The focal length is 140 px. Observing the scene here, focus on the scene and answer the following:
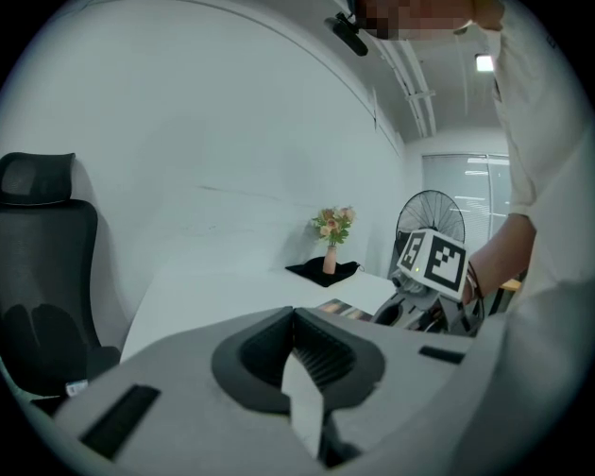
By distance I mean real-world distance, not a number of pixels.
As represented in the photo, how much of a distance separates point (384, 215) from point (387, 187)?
0.334 meters

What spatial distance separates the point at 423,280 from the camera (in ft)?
0.391

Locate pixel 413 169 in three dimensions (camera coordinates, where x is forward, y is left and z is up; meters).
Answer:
(1.855, -1.937, 1.143)

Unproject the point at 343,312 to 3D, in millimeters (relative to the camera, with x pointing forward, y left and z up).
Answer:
(336, -119, -193)

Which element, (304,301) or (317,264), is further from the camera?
(317,264)

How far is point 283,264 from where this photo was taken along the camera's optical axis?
0.662 meters

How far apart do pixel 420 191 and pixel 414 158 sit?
0.600 m

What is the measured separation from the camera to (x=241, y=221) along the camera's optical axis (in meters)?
0.510

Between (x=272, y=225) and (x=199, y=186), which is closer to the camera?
(x=199, y=186)

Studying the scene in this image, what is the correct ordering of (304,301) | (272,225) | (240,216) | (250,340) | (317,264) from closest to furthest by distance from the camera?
1. (250,340)
2. (304,301)
3. (240,216)
4. (272,225)
5. (317,264)

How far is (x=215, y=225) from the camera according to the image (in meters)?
0.455

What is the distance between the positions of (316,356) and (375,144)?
1.634 meters

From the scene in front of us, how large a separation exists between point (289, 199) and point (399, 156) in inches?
87.68

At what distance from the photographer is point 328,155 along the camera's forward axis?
74.9 centimetres

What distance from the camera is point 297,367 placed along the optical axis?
6.79 inches

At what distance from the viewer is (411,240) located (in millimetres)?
175

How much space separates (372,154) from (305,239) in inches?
42.77

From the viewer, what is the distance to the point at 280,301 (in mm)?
371

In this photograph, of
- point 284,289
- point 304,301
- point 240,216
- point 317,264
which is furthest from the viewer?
point 317,264

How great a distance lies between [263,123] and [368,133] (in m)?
1.081

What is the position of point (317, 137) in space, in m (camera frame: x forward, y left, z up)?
(0.683, -0.112, 0.555)

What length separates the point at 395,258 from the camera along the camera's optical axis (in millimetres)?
1809
